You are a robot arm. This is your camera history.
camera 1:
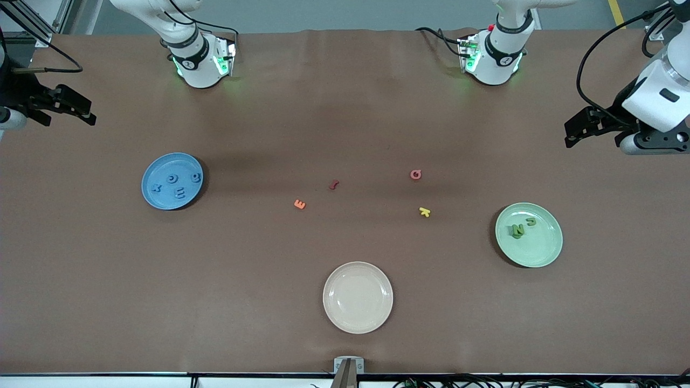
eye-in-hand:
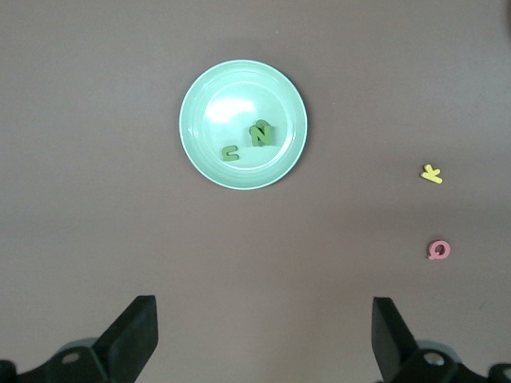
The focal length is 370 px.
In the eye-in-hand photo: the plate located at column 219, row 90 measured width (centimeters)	20.0
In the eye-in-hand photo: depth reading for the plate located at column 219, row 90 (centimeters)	57.6
